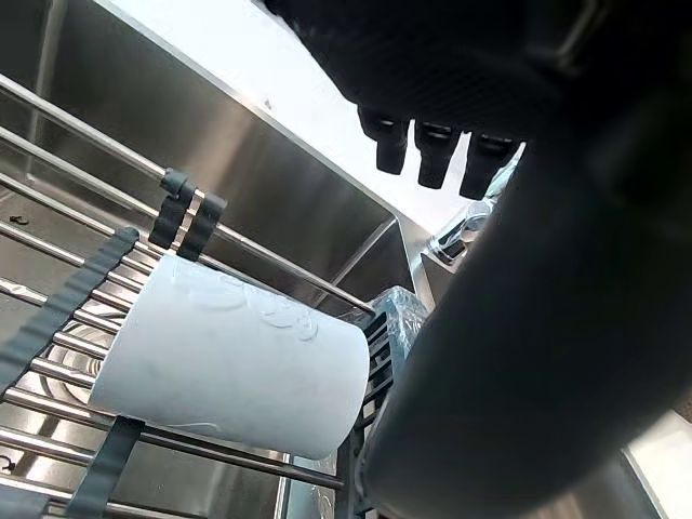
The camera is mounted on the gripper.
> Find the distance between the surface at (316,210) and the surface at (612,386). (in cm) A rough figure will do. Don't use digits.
Forty-three centimetres.
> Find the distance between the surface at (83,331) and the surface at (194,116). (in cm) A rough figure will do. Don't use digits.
Twenty-seven centimetres.
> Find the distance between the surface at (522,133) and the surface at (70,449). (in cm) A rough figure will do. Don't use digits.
Twelve centimetres.
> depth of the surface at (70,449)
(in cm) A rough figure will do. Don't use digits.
Eight centimetres.
